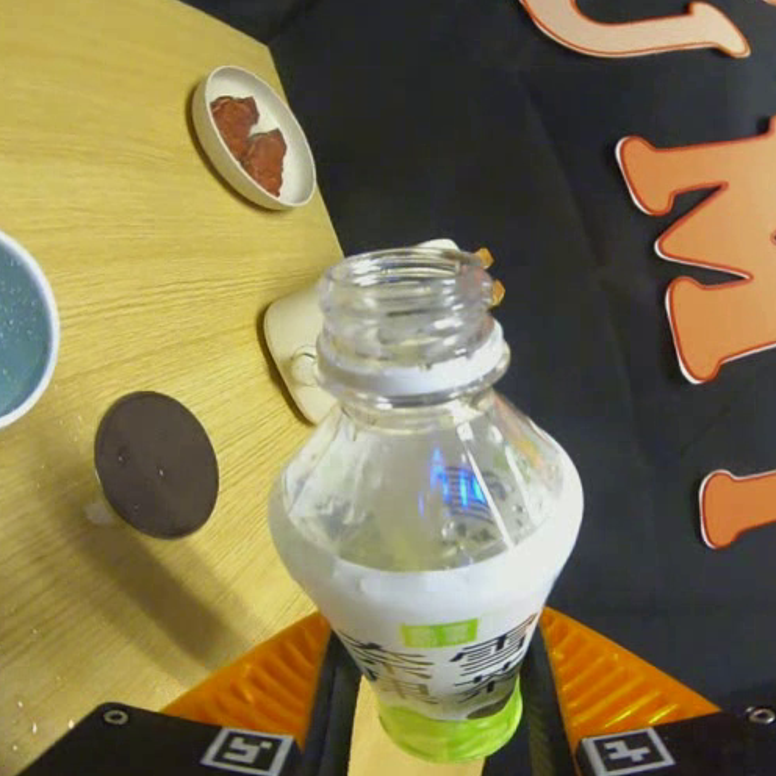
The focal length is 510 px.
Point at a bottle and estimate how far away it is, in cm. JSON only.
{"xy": [427, 504], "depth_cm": 8.0}
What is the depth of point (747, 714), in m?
0.068
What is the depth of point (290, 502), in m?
0.089
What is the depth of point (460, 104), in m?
0.536
